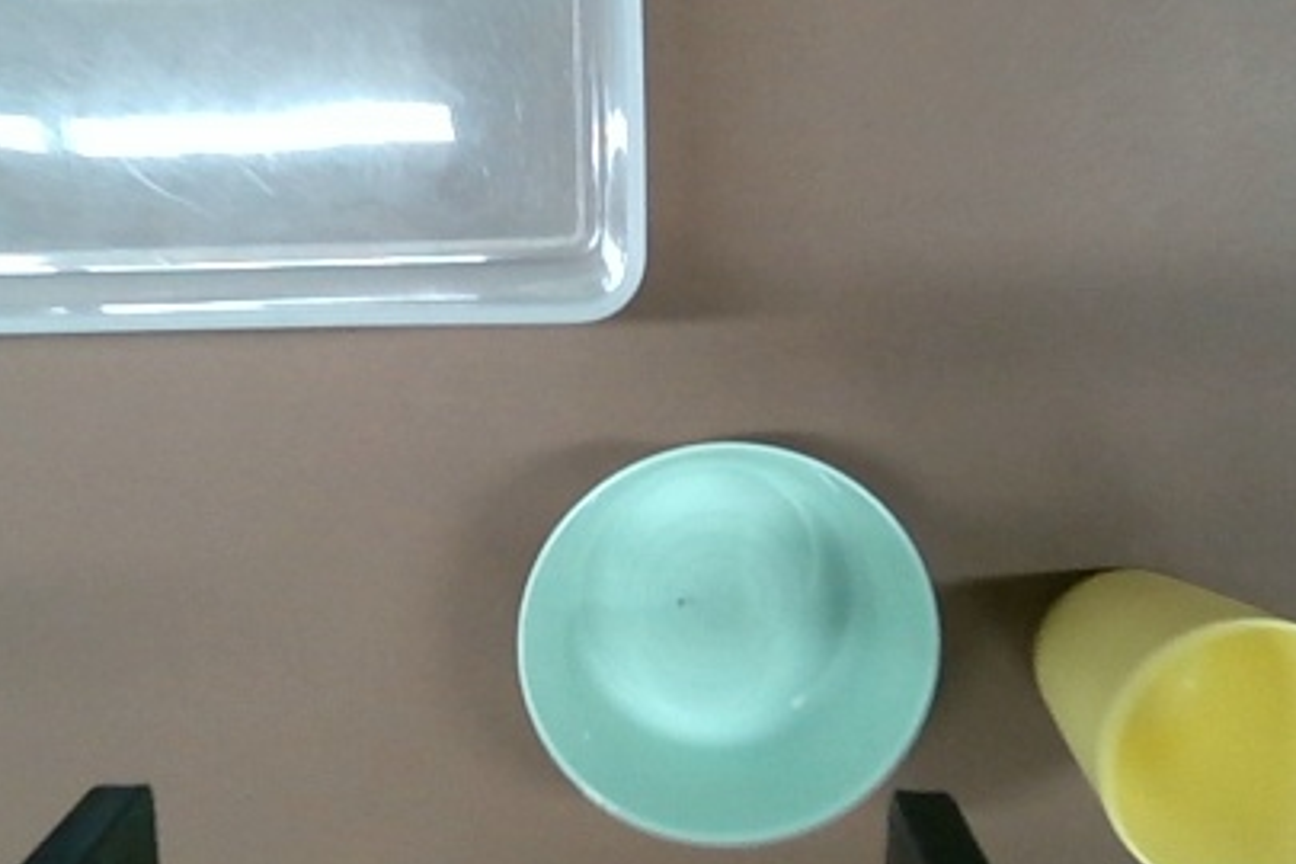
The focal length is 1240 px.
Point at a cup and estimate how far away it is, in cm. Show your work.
Pixel: (728, 619)
Edge pixels: (520, 643), (939, 643)
Apparent size = 939 − 520 = 419 px
Actual size ≈ 12.2 cm
Distance from the camera = focal length × actual size / apparent size = 1240 × 12.2 / 419 = 36.1 cm
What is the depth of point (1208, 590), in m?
0.39
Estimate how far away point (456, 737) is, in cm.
40.2
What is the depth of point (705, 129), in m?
0.38
